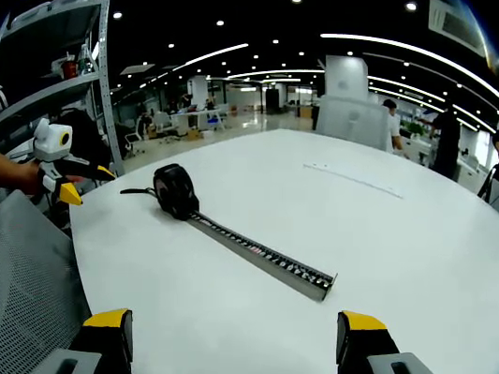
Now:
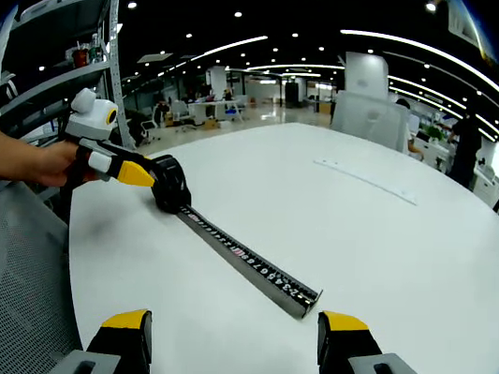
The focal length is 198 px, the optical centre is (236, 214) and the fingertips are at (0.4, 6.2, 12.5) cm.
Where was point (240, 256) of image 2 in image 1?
[257, 253]
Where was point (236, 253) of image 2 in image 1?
[253, 251]
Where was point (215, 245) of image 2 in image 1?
[231, 245]
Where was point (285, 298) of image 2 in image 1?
[304, 285]
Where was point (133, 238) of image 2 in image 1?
[143, 245]
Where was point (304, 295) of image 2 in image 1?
[322, 280]
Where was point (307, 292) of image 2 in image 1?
[323, 277]
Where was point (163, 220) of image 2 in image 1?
[173, 227]
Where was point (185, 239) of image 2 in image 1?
[199, 242]
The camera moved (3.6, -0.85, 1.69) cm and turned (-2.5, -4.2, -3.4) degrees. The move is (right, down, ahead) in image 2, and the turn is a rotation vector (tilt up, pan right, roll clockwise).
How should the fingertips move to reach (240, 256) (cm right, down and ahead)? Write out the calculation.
Match in image 1: (257, 253)
Lens distortion: small
Without the rotation = (257, 253) rotated by (2.5, 4.2, 3.4) degrees = (269, 246)
Shift in x = 269 - 240 = 29 px
Pixels from centre = 269 - 236 = 33 px
Depth = (focal length * move right - pixels from centre * move ahead) / shift = (198 * 3.6 - 33 * 1.69) / 29 = (712.8 - 55.77) / 29 = 657.03 / 29 = 22.7 cm
Right of the camera = (x - centre x) * depth / focal length = (240 - 236) * 22.7 / 198 = 0.5 cm
Down from the camera = (y - centre y) * depth / focal length = (256 - 214) * 22.7 / 198 = 4.8 cm
Offset = (right, down, depth) - fingertips = (0.5, 4.8, 22.7) - (0.4, 6.2, 12.5) = (0.1, -1.4, 10.2) cm
Between the fingers? no
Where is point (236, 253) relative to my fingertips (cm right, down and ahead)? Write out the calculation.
Match in image 1: (253, 251)
Lens distortion: small
Without the rotation = (253, 251) rotated by (2.5, 4.2, 3.4) degrees = (266, 244)
Shift in x = 266 - 236 = 30 px
Pixels from centre = 266 - 236 = 30 px
Depth = (focal length * move right - pixels from centre * move ahead) / shift = (198 * 3.6 - 30 * 1.69) / 30 = (712.8 - 50.7) / 30 = 662.1 / 30 = 22.1 cm
Right of the camera = (x - centre x) * depth / focal length = (236 - 236) * 22.1 / 198 = 0.0 cm
Down from the camera = (y - centre y) * depth / focal length = (253 - 214) * 22.1 / 198 = 4.4 cm
Offset = (right, down, depth) - fingertips = (0.0, 4.4, 22.1) - (0.4, 6.2, 12.5) = (-0.4, -1.8, 9.6) cm
Between the fingers? no
